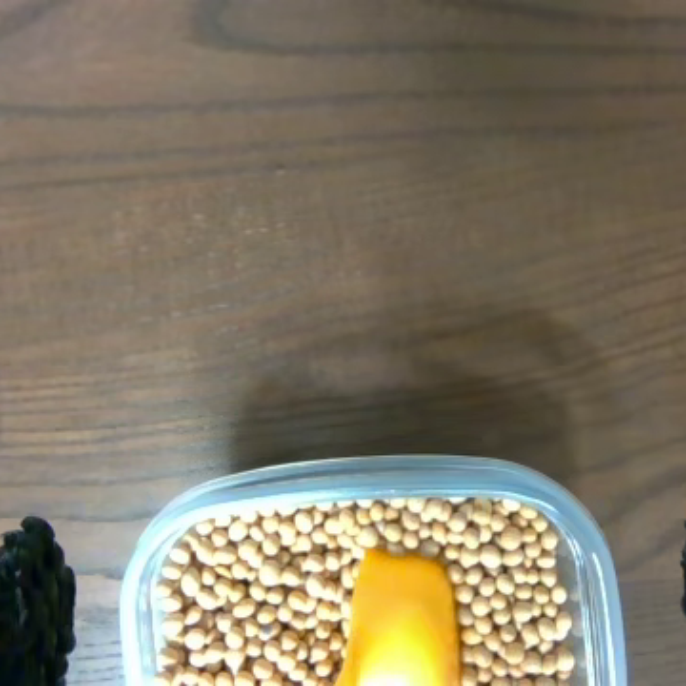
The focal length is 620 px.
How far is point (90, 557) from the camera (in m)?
0.277
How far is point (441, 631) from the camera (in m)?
0.194
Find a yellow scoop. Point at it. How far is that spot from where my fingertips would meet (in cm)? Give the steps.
Where the fingertips would meet: pixel (353, 567), depth: about 9.5 cm
Yellow scoop: pixel (404, 654), depth: about 18.5 cm
Forward = object depth - fingertip depth = 18.5 - 9.5 = 9.0 cm
Right of the fingertips: about 1.5 cm
Down from the fingertips: about 6.0 cm
Distance = sqrt(forward^2 + right^2 + down^2) = sqrt(9.0^2 + 1.5^2 + 6.0^2) = 10.9 cm
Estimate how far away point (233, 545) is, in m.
0.213
